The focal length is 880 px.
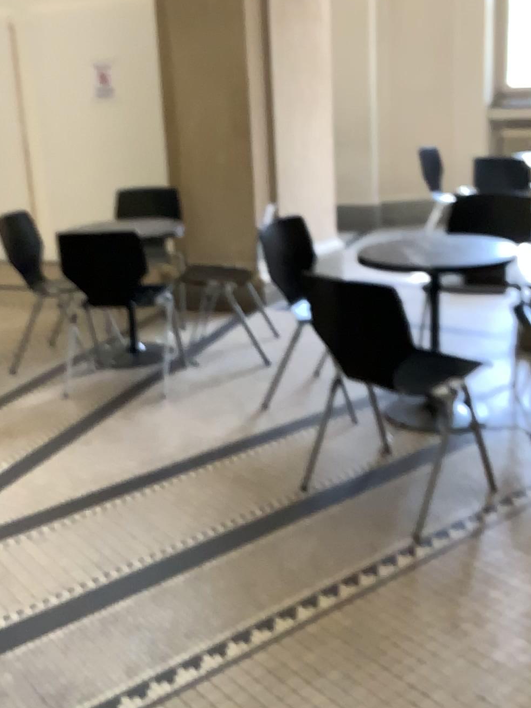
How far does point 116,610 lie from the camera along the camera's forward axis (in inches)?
99.6

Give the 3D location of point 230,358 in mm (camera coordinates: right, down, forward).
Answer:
(-188, 24, 4662)

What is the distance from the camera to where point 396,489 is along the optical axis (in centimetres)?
319

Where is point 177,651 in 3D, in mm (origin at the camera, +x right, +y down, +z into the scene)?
(-232, 777, 2347)

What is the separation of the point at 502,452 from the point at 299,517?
92cm

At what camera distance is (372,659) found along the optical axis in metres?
2.29

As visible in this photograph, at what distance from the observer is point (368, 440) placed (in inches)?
141

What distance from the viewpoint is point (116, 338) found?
192 inches

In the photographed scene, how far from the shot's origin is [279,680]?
2226mm

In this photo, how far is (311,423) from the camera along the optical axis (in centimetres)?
379

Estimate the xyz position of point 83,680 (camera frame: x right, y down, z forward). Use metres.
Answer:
(-0.46, 0.82, 2.26)

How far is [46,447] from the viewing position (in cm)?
368

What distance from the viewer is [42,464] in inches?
139

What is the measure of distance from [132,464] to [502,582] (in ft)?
5.00
